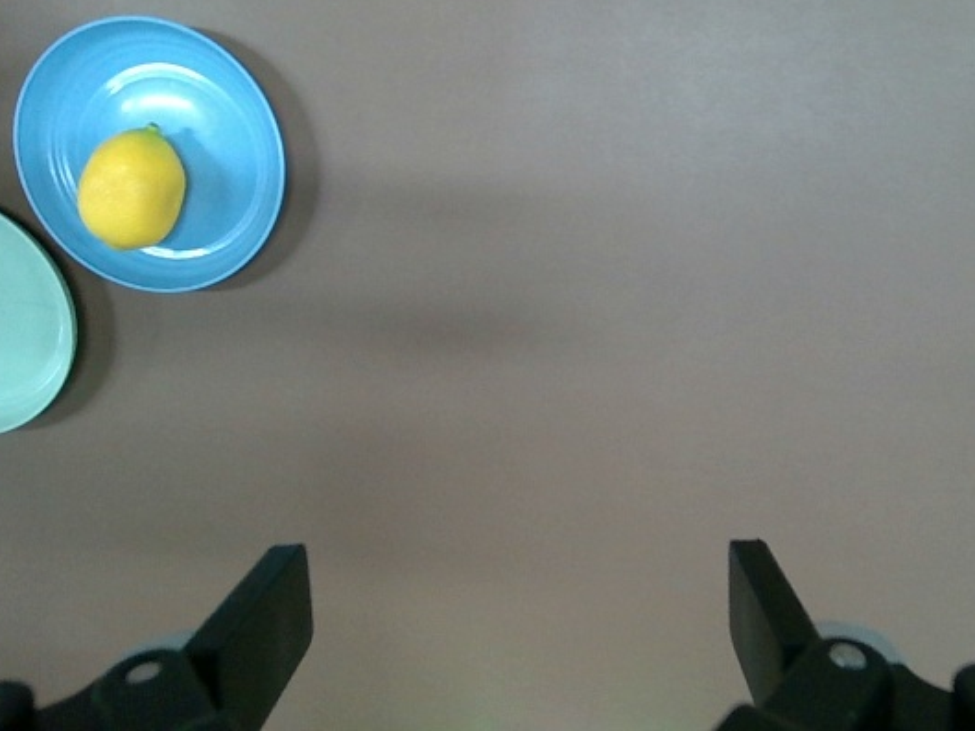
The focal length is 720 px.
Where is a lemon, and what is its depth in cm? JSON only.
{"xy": [131, 186], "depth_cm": 49.2}
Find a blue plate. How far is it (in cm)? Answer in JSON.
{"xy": [124, 72], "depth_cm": 52.3}
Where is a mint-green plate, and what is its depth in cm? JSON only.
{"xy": [24, 317], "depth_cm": 56.7}
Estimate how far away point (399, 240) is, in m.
0.553
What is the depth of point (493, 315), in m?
0.564
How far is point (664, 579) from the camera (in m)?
0.610
